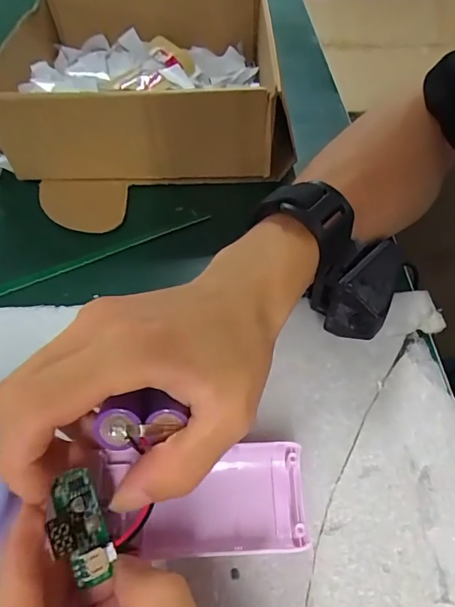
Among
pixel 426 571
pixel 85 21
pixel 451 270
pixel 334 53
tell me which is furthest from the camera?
pixel 451 270

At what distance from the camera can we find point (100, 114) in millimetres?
305

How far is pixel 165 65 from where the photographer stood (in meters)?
0.396

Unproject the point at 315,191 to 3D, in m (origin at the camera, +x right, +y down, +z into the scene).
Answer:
(0.049, -0.062, 0.241)

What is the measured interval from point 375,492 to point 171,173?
0.873 feet

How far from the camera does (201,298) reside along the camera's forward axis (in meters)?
0.194

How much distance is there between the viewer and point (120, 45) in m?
0.438

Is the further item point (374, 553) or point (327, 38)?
point (327, 38)

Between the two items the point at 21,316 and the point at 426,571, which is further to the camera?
the point at 21,316

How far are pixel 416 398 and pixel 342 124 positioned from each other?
0.312 metres

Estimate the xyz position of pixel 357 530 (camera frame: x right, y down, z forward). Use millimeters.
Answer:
(58, 100, 192)

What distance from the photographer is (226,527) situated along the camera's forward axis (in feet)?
0.604

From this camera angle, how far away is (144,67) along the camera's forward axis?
0.410m

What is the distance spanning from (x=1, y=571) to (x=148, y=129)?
27.3cm

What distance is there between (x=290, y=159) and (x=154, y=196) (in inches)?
4.32

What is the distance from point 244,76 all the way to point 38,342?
0.307 meters

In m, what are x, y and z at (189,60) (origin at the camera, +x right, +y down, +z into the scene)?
(-0.035, -0.225, 0.415)

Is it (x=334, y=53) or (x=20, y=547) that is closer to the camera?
(x=20, y=547)

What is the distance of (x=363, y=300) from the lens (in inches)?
8.80

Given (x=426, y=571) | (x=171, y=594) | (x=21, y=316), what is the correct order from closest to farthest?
(x=171, y=594)
(x=426, y=571)
(x=21, y=316)

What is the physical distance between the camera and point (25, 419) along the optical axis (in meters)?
0.137

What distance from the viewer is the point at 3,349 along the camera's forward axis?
0.843ft

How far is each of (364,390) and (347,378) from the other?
0.036ft
